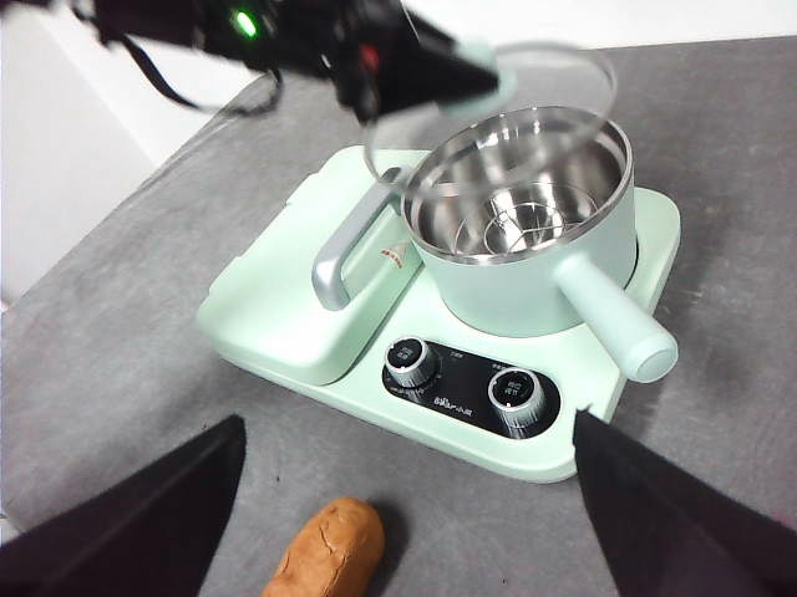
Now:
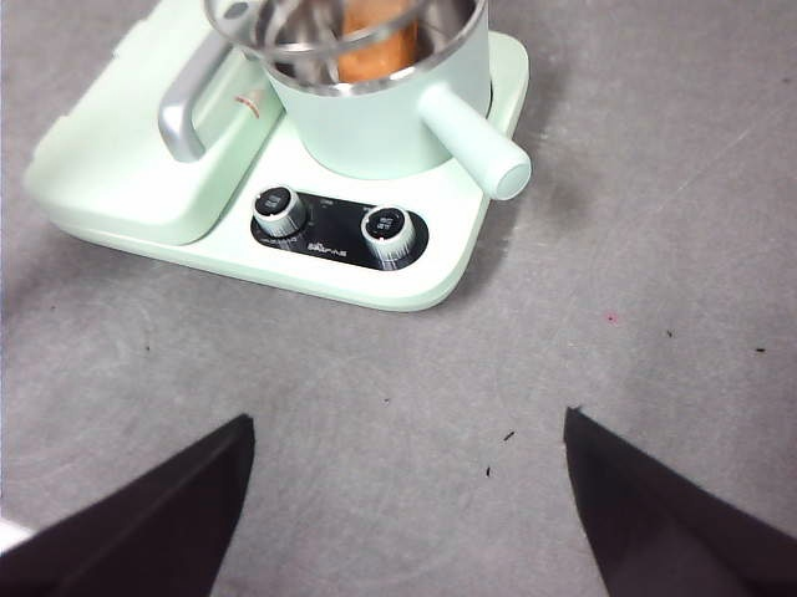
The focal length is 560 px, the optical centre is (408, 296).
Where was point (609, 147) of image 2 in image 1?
[777, 311]
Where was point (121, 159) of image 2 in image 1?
[278, 302]
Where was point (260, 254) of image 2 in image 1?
[389, 403]
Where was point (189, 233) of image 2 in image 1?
[326, 375]
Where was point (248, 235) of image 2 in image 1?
[379, 382]
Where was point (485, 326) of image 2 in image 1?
hidden
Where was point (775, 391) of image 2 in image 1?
out of view
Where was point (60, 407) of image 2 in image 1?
hidden
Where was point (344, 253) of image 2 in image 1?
[469, 412]
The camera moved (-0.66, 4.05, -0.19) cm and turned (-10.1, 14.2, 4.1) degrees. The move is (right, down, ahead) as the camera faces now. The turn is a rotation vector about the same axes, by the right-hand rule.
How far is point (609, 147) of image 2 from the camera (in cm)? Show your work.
In image 1: (777, 311)
Lens distortion: small
Without the rotation = (777, 311) rotated by (10.1, -14.2, -4.1) degrees = (603, 196)
Shift in y = 196 - 147 = 49 px
Pixels from centre = 196 - 296 = -100 px
Depth = (focal length * move down - pixels from centre * move ahead) / shift = (560 * 4.05 - (-100) * (-0.19)) / 49 = (2268 - 19) / 49 = 2249 / 49 = 45.9 cm
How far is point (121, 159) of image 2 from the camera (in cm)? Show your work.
In image 1: (278, 302)
Lens distortion: small
Without the rotation = (278, 302) rotated by (10.1, -14.2, -4.1) degrees = (113, 213)
Shift in y = 213 - 159 = 54 px
Pixels from centre = 213 - 296 = -83 px
Depth = (focal length * move down - pixels from centre * move ahead) / shift = (560 * 4.05 - (-83) * (-0.19)) / 54 = (2268 - 15.77) / 54 = 2252.23 / 54 = 41.7 cm
